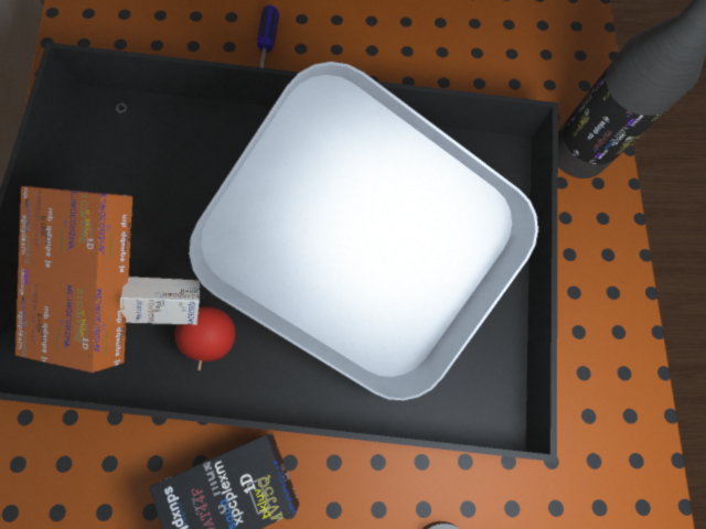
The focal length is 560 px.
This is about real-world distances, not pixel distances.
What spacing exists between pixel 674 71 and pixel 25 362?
2.372 feet

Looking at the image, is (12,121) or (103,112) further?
(12,121)

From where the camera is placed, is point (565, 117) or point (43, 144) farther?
point (565, 117)

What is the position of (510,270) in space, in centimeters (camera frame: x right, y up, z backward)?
(16.1, -0.6, -57.0)

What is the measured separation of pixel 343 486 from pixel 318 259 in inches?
9.61

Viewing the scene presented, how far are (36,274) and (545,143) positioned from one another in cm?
56.6

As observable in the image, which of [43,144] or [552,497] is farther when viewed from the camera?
[43,144]

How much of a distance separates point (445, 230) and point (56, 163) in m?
0.477

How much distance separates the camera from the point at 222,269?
58.0cm

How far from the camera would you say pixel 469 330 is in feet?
1.877

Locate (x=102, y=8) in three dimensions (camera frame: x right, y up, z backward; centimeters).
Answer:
(-33.8, 34.6, -75.2)

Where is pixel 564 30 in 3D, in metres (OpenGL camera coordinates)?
(0.293, 0.325, -0.773)

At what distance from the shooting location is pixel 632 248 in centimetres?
68.6

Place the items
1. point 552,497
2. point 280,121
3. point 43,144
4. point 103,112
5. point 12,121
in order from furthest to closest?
1. point 12,121
2. point 103,112
3. point 43,144
4. point 552,497
5. point 280,121

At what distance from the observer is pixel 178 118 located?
707mm

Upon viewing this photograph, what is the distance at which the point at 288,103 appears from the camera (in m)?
0.559

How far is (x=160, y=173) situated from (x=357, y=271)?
0.929 ft

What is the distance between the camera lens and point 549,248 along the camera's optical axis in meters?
0.608

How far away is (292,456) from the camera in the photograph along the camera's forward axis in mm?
602

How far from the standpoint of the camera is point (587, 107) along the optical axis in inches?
24.29

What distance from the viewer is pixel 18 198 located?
0.618 metres

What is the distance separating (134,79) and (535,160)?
508mm

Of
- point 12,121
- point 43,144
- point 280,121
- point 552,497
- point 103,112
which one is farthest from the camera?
point 12,121
